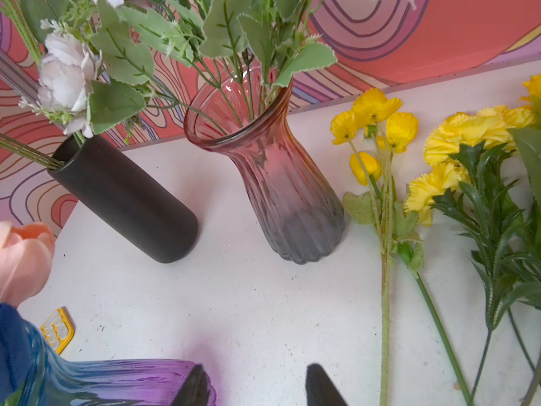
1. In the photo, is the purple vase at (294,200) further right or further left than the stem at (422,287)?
left
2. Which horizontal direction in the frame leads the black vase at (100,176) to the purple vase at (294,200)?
right
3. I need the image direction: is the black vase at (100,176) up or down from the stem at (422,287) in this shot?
up
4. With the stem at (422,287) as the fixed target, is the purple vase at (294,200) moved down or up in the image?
down
